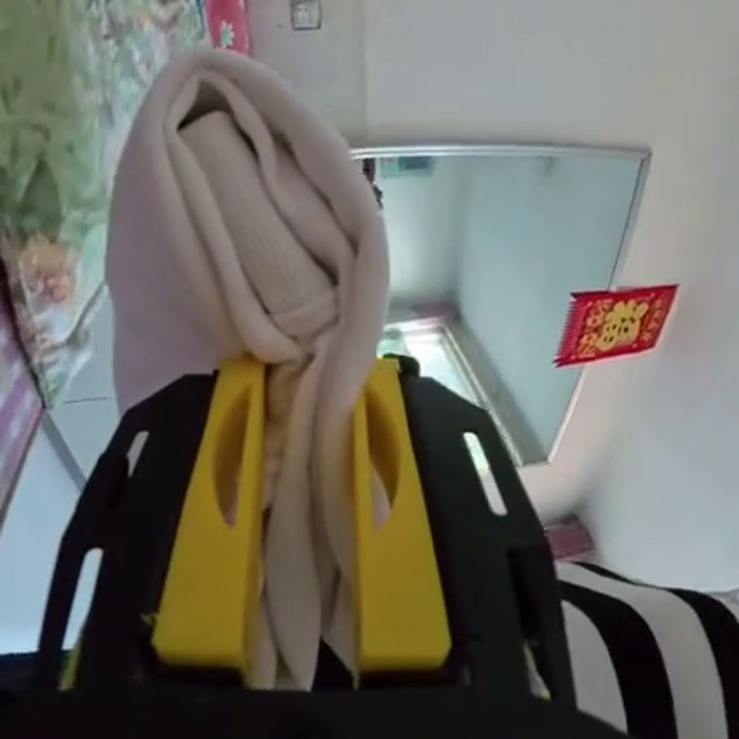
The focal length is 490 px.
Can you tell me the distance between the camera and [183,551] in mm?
71

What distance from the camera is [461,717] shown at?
4.9cm

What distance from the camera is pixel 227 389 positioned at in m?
0.102

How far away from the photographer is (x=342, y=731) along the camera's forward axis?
48mm

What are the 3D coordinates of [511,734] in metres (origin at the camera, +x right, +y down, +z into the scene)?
(0.018, 0.043, 0.048)

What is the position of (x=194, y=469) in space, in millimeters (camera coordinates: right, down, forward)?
(-32, 18, 84)

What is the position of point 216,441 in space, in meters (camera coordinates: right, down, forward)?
(-0.029, 0.014, 0.091)

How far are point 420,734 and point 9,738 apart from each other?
0.050 metres

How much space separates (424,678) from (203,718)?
0.031 metres

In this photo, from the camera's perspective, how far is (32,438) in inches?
7.78

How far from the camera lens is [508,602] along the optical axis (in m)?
0.069

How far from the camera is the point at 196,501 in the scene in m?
0.079

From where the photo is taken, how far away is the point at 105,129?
253 millimetres

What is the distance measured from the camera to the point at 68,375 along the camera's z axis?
23.2cm
